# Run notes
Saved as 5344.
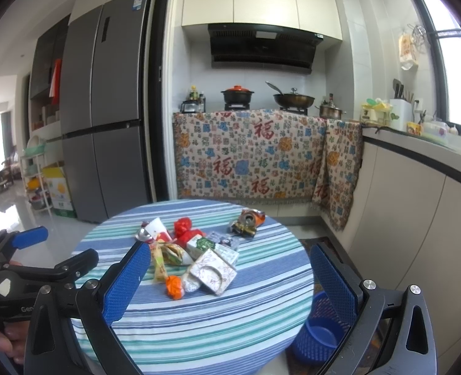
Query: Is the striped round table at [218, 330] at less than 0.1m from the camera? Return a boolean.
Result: False
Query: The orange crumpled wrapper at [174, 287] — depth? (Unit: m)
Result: 0.323m.
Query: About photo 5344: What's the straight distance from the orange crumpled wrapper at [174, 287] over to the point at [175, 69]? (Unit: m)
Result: 1.216m.
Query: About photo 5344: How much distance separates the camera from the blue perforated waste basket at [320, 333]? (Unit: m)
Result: 0.560m.
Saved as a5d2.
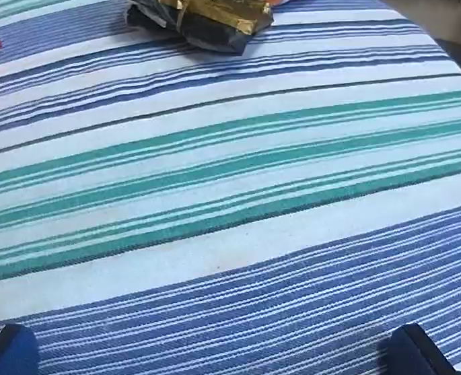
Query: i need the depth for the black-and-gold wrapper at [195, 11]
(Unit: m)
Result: 0.179m.
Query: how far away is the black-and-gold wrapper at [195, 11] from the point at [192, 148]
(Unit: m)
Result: 0.071m.
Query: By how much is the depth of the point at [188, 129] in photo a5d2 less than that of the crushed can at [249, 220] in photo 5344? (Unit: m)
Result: 0.412m.
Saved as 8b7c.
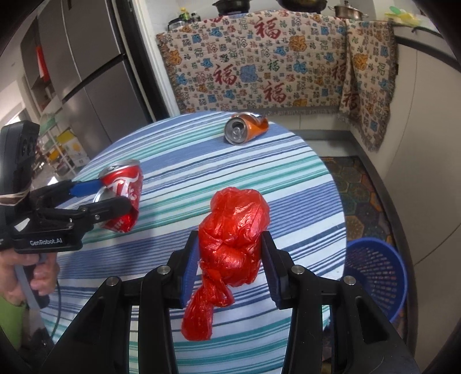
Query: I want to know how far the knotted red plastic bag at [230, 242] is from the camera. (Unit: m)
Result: 0.109m.
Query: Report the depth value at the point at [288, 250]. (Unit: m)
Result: 0.174m.
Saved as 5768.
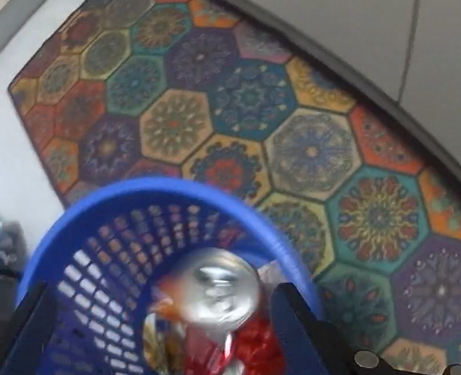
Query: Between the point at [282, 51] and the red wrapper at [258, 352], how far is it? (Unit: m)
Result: 0.437m.
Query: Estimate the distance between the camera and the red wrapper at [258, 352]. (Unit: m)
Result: 0.356m.
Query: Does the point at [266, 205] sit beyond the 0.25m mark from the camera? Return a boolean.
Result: True
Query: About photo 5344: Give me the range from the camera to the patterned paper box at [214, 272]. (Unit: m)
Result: 0.353m.
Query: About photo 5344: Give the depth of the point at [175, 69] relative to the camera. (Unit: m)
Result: 1.032m.
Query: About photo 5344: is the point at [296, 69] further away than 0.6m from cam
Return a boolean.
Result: True
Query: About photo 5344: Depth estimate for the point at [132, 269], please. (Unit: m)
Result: 0.090m.
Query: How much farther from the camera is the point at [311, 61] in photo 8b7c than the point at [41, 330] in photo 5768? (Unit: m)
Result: 0.540m.
